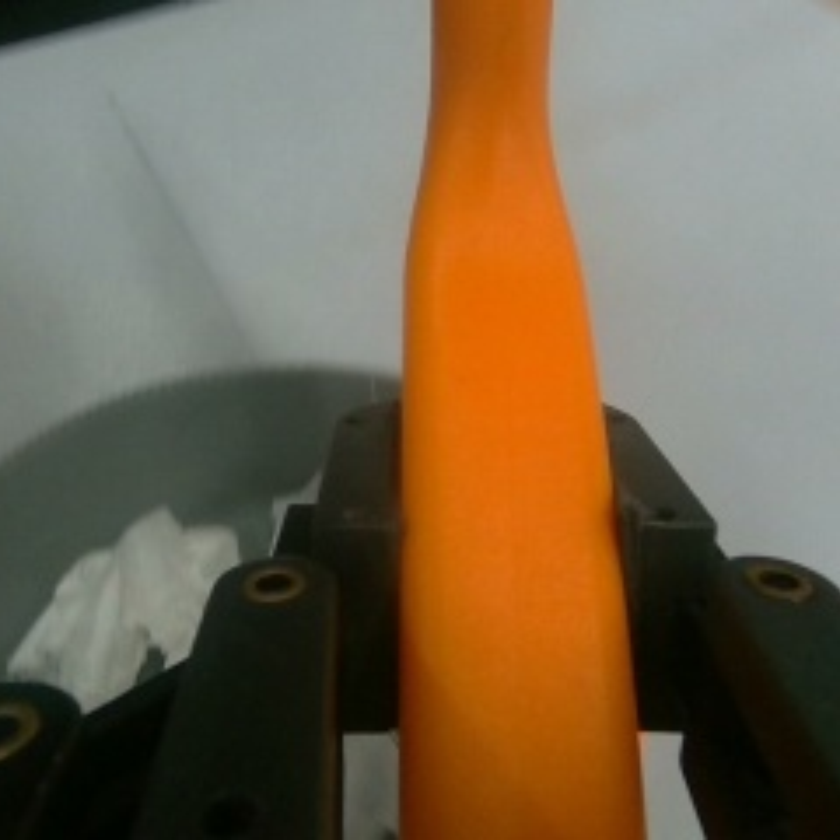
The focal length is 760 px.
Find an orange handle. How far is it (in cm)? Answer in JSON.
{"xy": [519, 684], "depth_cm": 7.1}
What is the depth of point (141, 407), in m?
0.174
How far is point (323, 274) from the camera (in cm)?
24.2
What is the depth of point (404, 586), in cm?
7.8
